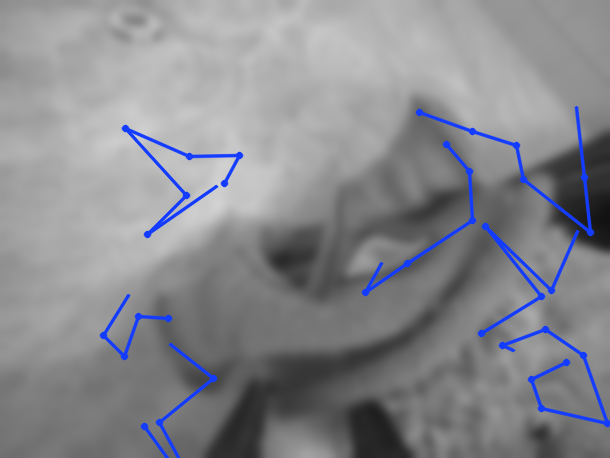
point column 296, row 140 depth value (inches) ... 9.0
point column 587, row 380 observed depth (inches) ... 2.7
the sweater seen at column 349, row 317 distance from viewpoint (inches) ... 3.1
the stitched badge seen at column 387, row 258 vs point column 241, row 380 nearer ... stitched badge seen at column 387, row 258
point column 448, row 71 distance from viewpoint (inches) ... 15.1
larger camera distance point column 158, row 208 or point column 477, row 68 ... point column 477, row 68
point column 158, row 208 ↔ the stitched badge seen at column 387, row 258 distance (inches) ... 5.7
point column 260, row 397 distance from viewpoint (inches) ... 3.2
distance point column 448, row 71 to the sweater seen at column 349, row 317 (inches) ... 17.2
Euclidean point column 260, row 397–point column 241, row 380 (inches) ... 2.7
